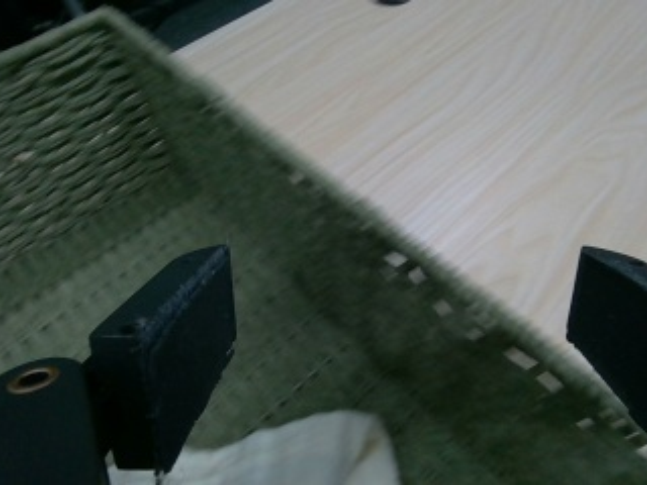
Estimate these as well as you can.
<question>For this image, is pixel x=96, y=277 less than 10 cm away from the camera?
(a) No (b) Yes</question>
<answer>a</answer>
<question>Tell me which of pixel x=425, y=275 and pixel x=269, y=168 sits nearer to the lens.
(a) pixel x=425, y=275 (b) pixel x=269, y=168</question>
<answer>a</answer>
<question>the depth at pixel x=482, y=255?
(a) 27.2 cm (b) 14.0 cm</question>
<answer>a</answer>
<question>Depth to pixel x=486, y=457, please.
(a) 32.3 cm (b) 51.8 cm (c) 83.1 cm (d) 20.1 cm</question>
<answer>d</answer>
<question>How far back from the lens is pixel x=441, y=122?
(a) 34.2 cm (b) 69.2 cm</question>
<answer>a</answer>
